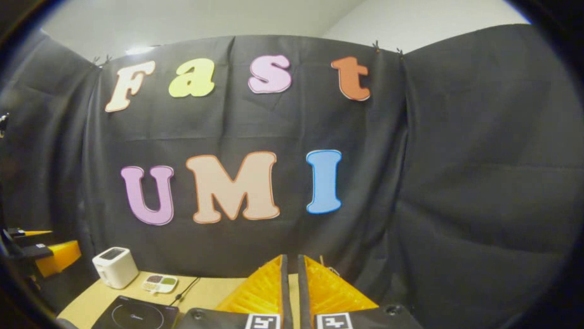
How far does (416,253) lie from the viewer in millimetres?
738

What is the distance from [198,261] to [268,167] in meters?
0.601

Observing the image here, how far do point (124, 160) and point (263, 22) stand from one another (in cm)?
233.0

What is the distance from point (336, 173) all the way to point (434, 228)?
20.96 inches

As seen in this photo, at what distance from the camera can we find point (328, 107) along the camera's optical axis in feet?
2.864

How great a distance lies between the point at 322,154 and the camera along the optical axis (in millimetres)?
869

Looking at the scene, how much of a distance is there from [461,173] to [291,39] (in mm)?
1053

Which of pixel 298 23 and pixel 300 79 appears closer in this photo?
pixel 300 79

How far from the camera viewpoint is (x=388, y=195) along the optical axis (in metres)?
0.915

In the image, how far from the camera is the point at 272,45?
0.856m

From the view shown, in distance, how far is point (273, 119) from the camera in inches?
32.99

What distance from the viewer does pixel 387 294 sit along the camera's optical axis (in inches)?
33.79

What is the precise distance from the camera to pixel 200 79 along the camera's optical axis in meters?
0.781

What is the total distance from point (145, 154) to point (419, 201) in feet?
4.089

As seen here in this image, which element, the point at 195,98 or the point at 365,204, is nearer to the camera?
the point at 195,98

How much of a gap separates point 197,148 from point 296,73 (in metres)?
0.580

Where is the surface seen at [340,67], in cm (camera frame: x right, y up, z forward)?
(24.3, 55.4, 89.1)

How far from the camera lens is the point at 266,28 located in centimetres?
203.9

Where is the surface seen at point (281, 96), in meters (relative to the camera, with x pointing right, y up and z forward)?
(-0.045, 0.336, 0.847)

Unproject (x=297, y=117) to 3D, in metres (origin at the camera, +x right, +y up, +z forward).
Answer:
(0.024, 0.231, 0.854)

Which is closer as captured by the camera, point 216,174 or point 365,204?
point 216,174
